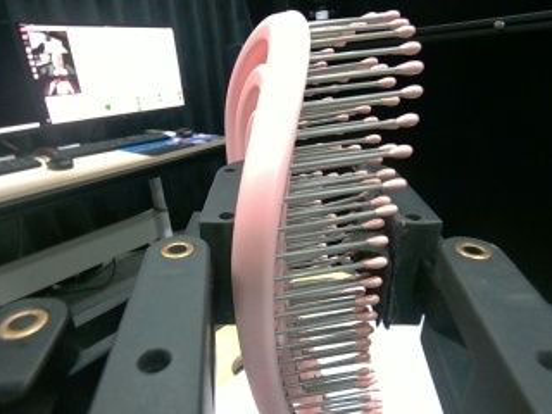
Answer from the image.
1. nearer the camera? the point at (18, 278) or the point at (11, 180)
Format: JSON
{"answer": "point at (11, 180)"}
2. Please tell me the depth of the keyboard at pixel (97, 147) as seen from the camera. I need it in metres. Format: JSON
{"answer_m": 1.37}
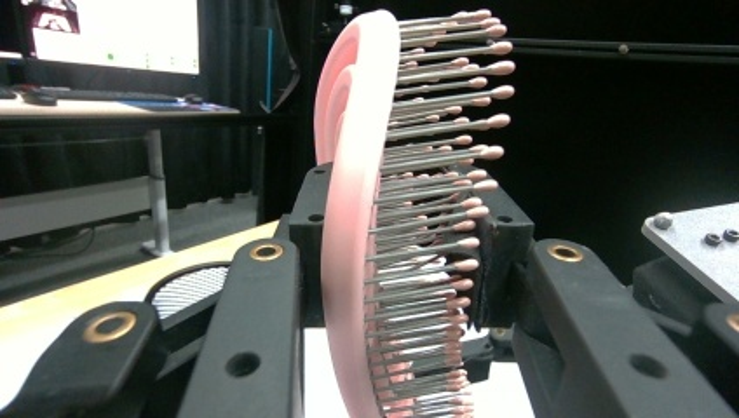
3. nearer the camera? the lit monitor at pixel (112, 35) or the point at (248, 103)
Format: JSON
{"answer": "lit monitor at pixel (112, 35)"}
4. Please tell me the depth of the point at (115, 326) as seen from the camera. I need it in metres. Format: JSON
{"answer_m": 0.06}
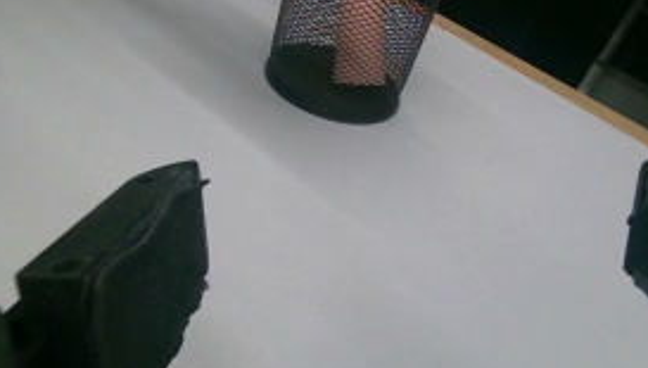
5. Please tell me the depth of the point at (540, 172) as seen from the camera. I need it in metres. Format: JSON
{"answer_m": 0.30}
